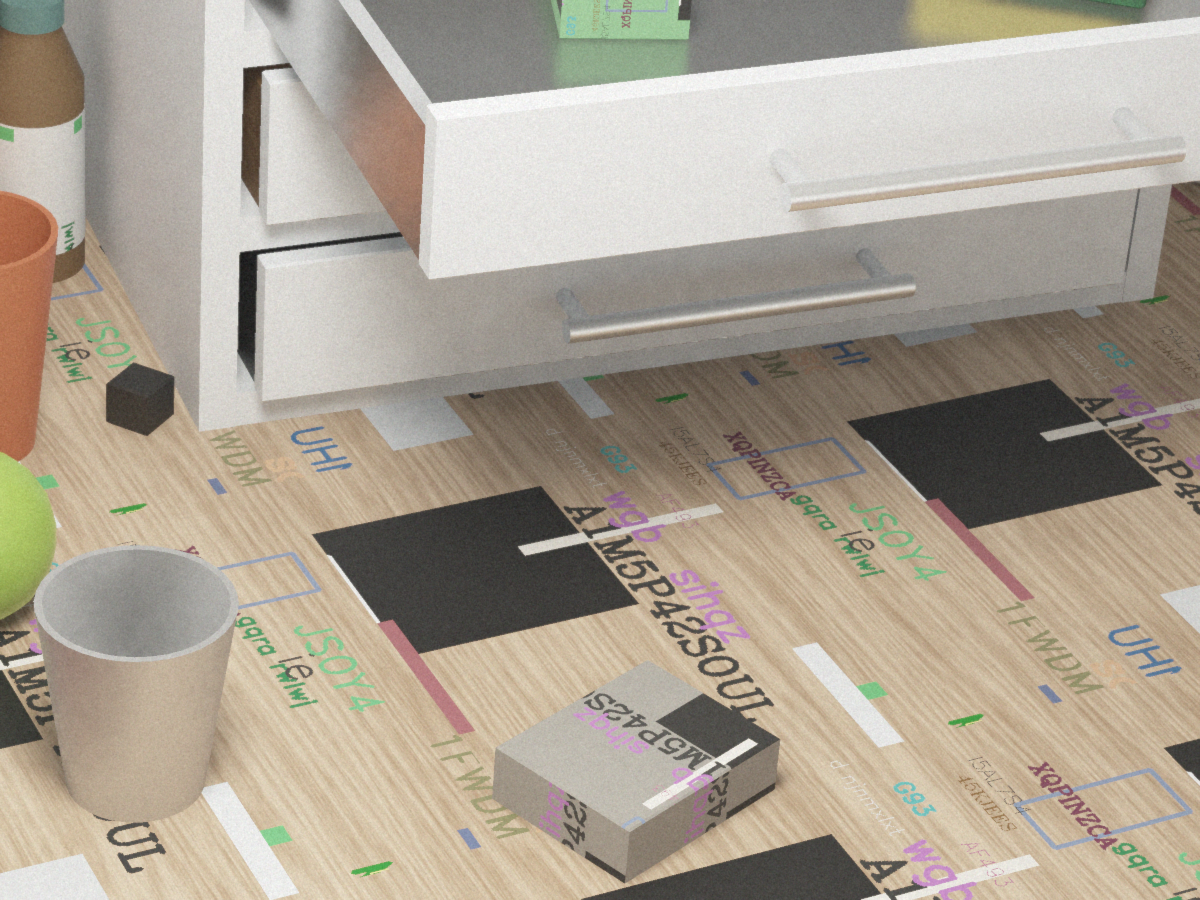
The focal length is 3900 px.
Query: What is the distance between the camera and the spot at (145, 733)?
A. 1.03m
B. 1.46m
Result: B
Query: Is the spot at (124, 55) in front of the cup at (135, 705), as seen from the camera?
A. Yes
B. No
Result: B
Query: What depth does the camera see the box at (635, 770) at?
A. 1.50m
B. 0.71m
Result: A
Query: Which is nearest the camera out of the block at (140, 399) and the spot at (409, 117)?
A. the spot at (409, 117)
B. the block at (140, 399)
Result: A
